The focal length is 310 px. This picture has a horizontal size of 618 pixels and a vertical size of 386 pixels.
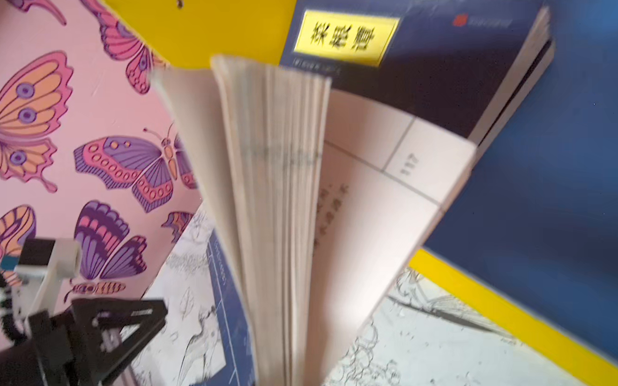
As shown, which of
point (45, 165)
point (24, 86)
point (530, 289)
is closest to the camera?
point (530, 289)

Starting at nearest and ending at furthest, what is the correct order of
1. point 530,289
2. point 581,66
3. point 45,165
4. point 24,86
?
1. point 530,289
2. point 581,66
3. point 24,86
4. point 45,165

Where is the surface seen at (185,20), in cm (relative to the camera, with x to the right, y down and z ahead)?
(-9.3, -12.0, 23.5)

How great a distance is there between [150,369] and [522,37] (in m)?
0.575

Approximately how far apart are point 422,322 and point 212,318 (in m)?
0.292

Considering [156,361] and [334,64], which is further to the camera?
[156,361]

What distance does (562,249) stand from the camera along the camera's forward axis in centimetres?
15.9

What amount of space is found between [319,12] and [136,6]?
0.456 ft

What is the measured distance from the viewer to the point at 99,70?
0.480m

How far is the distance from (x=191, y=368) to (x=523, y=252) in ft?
1.412

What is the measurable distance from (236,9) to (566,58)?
222 millimetres

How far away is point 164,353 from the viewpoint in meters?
0.466

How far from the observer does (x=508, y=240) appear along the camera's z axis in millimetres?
172

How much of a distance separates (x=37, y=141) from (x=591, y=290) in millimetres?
625

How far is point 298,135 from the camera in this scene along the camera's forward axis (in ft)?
0.253

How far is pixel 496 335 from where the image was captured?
273 millimetres

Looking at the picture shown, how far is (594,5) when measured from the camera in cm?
20.5

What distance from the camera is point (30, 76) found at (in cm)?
42.6

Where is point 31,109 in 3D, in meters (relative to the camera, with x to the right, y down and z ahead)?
(-0.407, -0.115, 0.435)

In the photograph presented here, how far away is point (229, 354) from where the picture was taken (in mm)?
368

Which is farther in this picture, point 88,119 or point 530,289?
point 88,119

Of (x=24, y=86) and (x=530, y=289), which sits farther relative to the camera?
(x=24, y=86)

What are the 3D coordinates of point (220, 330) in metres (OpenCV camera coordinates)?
(-0.126, 0.183, 0.425)
